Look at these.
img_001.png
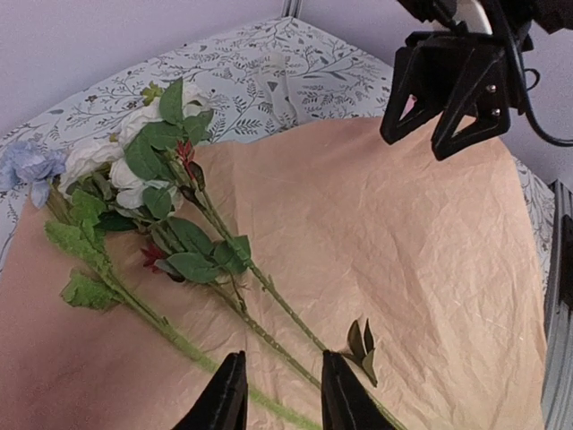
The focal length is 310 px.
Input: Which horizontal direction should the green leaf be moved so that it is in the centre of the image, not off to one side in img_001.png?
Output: right
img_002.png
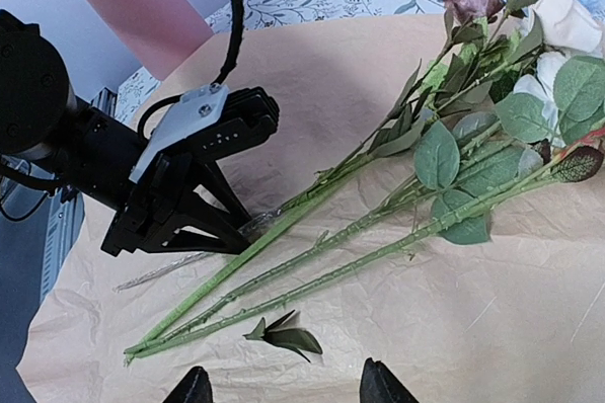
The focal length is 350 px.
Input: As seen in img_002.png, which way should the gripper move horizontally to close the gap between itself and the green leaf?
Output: right
